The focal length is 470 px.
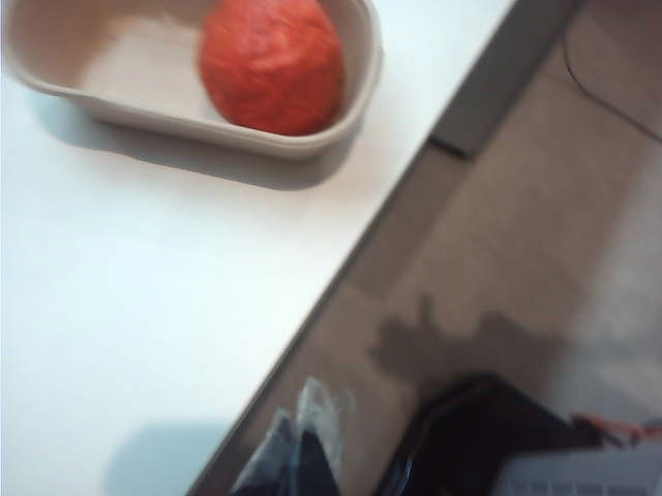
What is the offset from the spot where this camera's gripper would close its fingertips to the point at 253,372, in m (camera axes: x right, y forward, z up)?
(-0.034, 0.143, -0.025)

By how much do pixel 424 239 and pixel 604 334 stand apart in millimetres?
459

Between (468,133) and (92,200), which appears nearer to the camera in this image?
(92,200)

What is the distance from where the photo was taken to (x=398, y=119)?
0.295 m

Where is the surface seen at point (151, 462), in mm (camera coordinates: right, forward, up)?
(-88, 221, -100)

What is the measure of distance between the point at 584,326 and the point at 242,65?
3.554ft

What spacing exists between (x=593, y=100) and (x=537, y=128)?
0.647 feet

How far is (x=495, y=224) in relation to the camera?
1134mm

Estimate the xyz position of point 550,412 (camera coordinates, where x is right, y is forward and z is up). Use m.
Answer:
(0.418, 0.936, -0.325)

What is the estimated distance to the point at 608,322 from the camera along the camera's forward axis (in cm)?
108.4

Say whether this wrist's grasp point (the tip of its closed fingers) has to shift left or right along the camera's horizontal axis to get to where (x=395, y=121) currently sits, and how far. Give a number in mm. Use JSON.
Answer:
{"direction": "right", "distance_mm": 44}

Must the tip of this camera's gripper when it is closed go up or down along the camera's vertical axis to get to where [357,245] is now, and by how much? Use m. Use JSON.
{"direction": "up", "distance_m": 0.040}

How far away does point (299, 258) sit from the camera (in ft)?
0.852

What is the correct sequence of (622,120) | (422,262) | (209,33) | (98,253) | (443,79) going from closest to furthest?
(209,33)
(98,253)
(443,79)
(422,262)
(622,120)

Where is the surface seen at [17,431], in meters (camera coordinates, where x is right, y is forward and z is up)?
(-0.151, 0.219, -0.085)

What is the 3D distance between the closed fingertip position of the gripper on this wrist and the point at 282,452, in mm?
10

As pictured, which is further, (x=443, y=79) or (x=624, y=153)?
(x=624, y=153)

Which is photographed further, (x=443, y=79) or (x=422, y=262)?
(x=422, y=262)

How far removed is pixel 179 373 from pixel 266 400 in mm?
748

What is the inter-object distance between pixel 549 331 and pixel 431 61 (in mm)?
912

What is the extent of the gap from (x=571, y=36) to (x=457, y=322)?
0.912 meters

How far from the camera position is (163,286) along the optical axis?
24.7cm

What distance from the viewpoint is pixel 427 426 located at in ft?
2.912

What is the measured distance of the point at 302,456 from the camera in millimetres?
84

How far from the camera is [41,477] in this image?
0.214 m

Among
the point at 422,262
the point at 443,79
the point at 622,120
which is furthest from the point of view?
the point at 622,120

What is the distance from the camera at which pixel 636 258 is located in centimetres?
114.2
